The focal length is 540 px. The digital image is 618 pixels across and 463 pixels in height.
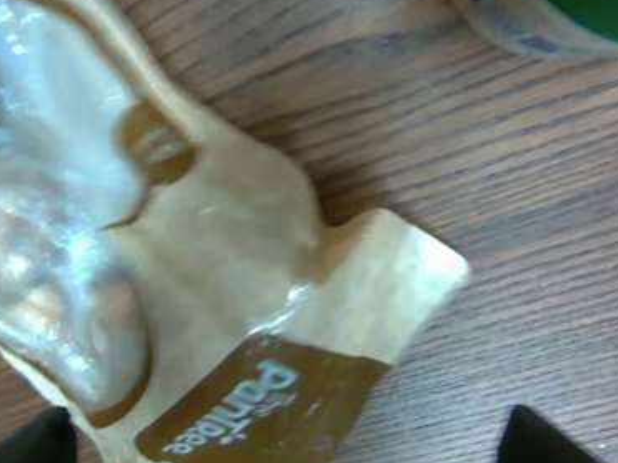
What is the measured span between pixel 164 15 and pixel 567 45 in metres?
0.110

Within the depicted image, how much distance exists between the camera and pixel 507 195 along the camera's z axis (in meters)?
0.170

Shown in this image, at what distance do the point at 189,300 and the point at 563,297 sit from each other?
0.117 m

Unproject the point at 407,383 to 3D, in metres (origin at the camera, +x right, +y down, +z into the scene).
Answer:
(0.034, 0.053, 0.190)

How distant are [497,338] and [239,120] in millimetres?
110

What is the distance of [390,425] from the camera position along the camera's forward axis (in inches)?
7.67

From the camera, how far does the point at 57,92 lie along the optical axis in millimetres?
149

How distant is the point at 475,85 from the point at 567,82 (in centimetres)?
2.5

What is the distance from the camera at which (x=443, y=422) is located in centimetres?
19.3

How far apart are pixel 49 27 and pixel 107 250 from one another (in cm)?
6.5

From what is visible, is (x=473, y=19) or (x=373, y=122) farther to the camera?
(x=373, y=122)

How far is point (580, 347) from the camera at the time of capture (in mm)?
182

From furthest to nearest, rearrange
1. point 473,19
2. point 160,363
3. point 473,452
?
point 473,452, point 160,363, point 473,19

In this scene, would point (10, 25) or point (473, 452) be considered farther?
point (473, 452)

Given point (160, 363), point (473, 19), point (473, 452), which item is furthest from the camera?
point (473, 452)

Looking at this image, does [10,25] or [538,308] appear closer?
[10,25]

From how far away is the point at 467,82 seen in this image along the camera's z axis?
0.162 meters

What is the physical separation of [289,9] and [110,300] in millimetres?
100

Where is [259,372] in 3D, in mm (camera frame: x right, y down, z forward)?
(-15, 43, 162)

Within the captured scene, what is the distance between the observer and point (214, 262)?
154mm

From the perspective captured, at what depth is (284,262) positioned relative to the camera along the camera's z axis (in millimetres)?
158

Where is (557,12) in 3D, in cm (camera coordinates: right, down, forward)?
(4.1, -3.6, 9.4)

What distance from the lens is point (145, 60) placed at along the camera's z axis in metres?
0.157
